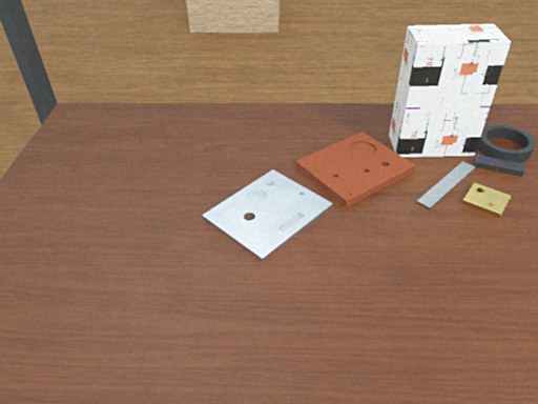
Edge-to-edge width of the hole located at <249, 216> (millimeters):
21 mm
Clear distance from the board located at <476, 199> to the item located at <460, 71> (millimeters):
93 mm
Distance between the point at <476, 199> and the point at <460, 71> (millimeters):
215 mm
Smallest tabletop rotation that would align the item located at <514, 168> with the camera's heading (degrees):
67°
